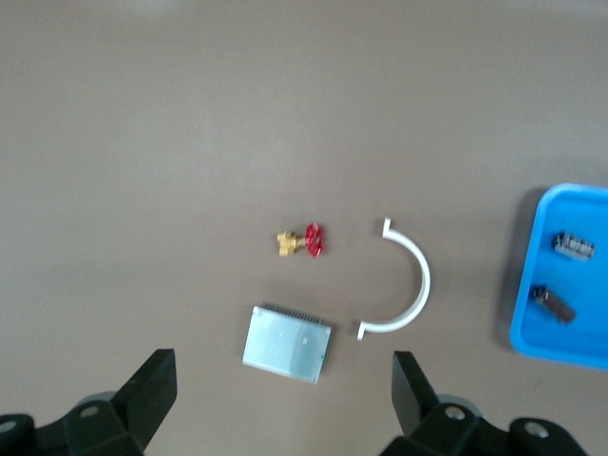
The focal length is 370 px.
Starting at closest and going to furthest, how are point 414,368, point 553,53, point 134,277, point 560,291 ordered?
point 414,368 < point 553,53 < point 560,291 < point 134,277

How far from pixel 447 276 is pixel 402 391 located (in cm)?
49.2

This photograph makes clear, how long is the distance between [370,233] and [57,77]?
59.5 centimetres

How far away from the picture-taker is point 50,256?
67.1 centimetres

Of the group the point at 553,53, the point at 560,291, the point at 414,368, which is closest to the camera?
the point at 414,368

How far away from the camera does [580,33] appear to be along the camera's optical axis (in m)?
0.522

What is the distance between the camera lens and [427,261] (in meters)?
0.589

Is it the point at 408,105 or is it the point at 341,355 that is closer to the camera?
the point at 408,105

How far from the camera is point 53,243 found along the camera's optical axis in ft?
2.188

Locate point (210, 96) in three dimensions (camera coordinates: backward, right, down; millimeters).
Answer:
(-598, -157, -221)

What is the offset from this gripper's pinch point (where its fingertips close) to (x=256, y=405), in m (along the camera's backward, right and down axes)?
(-0.494, -0.080, 0.249)

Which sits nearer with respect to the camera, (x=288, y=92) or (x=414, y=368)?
(x=414, y=368)

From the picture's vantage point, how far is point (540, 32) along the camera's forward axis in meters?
0.528

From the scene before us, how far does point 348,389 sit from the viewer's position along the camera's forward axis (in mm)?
633

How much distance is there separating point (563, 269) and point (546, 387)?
0.644ft

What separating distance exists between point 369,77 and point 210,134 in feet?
0.884

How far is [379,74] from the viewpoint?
0.562 m

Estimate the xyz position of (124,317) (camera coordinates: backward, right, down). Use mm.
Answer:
(-669, -333, 157)

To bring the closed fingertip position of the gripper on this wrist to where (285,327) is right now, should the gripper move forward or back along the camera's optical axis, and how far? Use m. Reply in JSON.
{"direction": "forward", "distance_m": 0.430}

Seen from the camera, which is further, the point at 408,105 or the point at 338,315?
the point at 338,315

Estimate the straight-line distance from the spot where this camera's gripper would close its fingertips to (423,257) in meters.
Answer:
0.445

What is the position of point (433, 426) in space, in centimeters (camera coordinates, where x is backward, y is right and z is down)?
(-9.9, 3.4, 5.2)

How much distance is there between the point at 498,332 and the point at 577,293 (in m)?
0.131

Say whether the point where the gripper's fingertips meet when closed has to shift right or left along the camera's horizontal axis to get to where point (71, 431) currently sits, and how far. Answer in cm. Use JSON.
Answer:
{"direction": "left", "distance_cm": 5.2}

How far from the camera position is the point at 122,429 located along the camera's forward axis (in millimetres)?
93

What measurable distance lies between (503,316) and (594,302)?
135 millimetres

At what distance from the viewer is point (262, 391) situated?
654 millimetres
